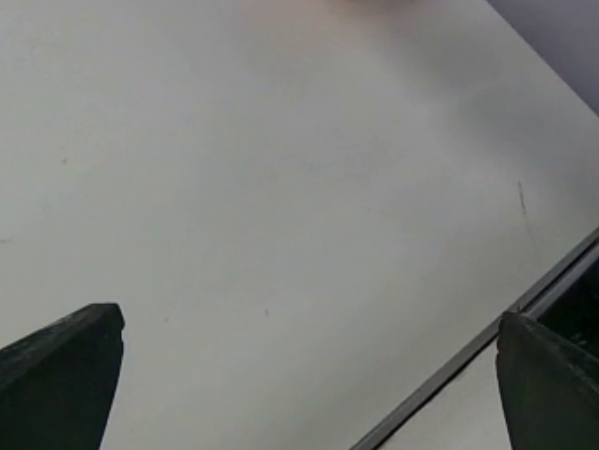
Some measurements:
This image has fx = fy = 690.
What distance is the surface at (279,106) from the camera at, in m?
Depth: 0.614 m.
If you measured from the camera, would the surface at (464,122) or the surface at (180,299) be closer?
I'd say the surface at (180,299).
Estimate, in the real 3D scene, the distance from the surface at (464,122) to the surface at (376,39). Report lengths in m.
Straight line: 0.127 m.
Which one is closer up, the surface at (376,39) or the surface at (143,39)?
The surface at (143,39) is closest.
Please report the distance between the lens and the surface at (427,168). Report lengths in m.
0.647 m from the camera.
